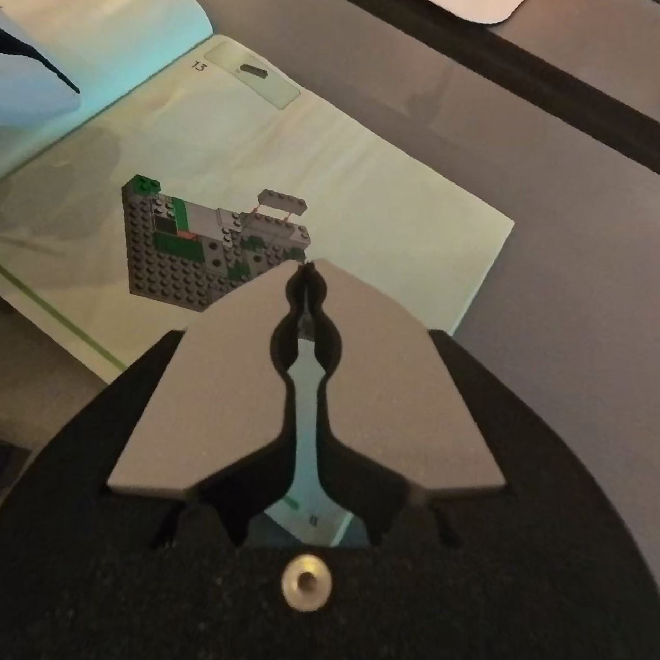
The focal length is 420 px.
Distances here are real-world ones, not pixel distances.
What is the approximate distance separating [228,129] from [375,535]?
0.619ft

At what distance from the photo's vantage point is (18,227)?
162 mm

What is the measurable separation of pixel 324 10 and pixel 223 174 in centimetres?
15.3

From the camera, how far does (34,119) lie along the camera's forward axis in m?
0.140

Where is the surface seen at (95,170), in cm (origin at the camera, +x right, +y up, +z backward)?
(-10.6, 7.3, -17.7)

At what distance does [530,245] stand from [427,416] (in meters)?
0.168

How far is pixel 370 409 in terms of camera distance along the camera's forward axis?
7.9cm

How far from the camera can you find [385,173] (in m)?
0.209

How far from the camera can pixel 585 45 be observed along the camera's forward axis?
11.22 inches

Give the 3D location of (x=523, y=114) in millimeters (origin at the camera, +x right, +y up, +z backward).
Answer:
(117, 132, -247)

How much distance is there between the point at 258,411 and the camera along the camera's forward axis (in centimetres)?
7.7

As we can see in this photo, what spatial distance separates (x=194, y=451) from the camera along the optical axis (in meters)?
0.070

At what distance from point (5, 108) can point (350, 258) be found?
139 millimetres

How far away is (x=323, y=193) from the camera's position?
0.648 feet

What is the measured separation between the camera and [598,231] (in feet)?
0.735

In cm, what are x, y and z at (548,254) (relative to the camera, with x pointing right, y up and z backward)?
(10.9, 4.0, -21.2)

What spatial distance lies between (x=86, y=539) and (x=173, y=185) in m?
0.161
